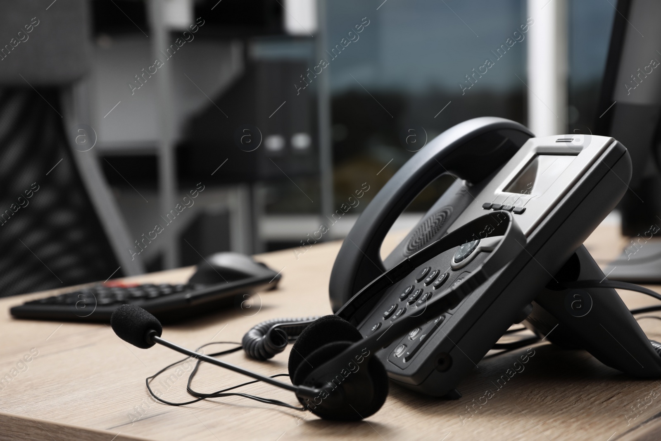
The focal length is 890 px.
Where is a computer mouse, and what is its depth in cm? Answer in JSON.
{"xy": [229, 268], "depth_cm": 87.7}
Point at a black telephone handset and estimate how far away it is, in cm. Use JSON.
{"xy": [406, 184], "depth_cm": 66.5}
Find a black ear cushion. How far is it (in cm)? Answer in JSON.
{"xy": [373, 377], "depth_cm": 49.9}
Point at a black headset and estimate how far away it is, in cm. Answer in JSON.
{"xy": [335, 340], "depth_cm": 53.3}
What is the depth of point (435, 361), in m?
0.518
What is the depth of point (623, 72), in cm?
91.8
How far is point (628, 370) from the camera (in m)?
0.560
